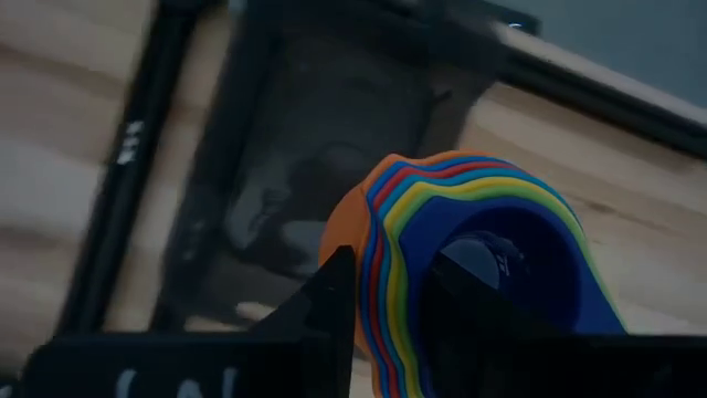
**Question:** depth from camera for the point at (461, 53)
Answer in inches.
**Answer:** 10.4 inches

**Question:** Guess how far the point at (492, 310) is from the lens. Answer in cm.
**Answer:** 6.7 centimeters

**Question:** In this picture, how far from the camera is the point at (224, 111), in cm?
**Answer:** 24.6 centimeters

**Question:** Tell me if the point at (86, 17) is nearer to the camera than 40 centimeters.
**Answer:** yes

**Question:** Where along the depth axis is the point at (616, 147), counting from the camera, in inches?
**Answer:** 11.6 inches

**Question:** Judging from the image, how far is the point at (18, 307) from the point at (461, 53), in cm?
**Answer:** 36.1 centimeters

